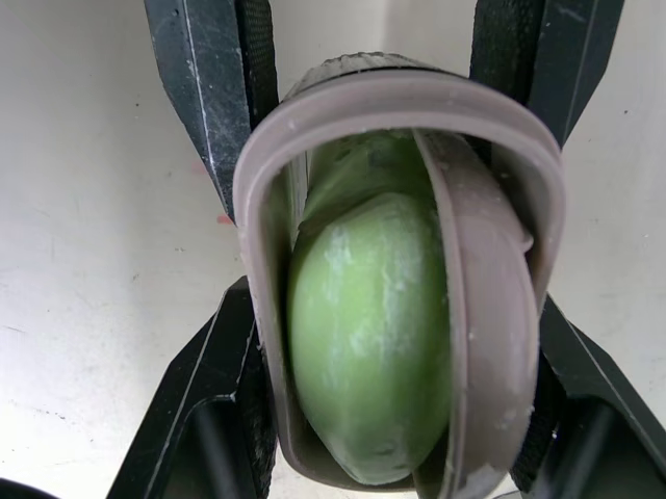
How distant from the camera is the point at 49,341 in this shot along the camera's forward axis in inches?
5.61

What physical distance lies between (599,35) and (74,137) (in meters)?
0.133

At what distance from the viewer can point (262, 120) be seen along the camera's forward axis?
6.1 cm

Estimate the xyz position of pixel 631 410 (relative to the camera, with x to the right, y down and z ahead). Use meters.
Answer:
(0.042, 0.023, 0.057)

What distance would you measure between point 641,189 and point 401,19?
0.315 feet

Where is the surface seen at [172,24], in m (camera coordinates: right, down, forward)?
(-0.023, -0.032, 0.057)

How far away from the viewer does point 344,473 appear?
0.068m

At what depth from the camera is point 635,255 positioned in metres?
0.138

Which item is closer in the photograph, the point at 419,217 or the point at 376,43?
the point at 419,217

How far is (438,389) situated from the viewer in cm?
5.5

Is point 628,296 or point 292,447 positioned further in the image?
point 628,296

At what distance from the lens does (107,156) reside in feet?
0.405

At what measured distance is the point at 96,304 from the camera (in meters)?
0.138

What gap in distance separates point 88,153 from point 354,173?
9.9 centimetres

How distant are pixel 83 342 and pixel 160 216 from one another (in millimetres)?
56

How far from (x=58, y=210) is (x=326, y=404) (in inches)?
4.65

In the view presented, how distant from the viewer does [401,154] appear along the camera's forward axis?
0.064 m

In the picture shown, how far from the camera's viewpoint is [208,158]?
63 mm

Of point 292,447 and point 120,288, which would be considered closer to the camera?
point 292,447

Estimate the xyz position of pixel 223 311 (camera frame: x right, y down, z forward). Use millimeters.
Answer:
(-19, 11, 69)

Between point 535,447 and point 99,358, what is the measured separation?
14.1 centimetres
